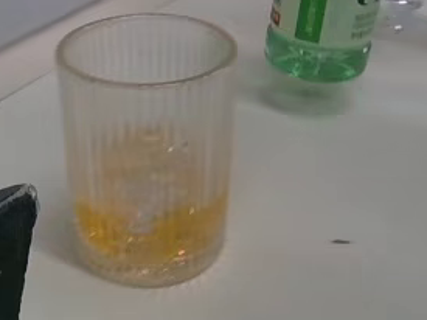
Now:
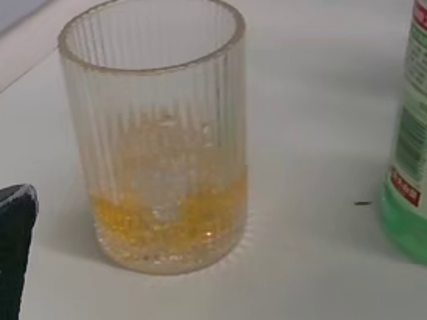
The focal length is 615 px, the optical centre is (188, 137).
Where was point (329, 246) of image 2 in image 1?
[301, 279]
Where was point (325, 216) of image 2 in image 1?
[301, 250]
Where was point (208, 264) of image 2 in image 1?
[179, 282]
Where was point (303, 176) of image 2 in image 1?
[287, 208]
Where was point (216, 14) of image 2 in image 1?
[209, 39]
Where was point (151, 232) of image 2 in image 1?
[126, 243]
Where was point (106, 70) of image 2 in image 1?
[96, 81]
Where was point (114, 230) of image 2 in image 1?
[91, 237]
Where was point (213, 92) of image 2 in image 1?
[197, 113]
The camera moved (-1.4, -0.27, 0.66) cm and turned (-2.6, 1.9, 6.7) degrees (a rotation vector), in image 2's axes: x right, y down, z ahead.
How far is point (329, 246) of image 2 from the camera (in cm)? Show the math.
In image 1: (301, 279)
Lens distortion: small
Corrected for the turn = (301, 279) rotated by (2.6, -1.9, -6.7) degrees = (293, 237)
Shift in x = 293 - 329 = -36 px
Pixels from centre = 293 - 188 = 105 px
Depth = (focal length × move right - pixels from centre × move ahead) / shift = (615 × (-1.4) - 105 × 0.66) / (-36) = (-861 - 69.3) / (-36) = -930.3 / (-36) = 25.8 cm
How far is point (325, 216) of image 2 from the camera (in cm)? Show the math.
In image 1: (301, 250)
Lens distortion: small
Corrected for the turn = (301, 250) rotated by (2.6, -1.9, -6.7) degrees = (290, 208)
Shift in x = 290 - 325 = -35 px
Pixels from centre = 290 - 188 = 102 px
Depth = (focal length × move right - pixels from centre × move ahead) / shift = (615 × (-1.4) - 102 × 0.66) / (-35) = (-861 - 67.32) / (-35) = -928.32 / (-35) = 26.5 cm
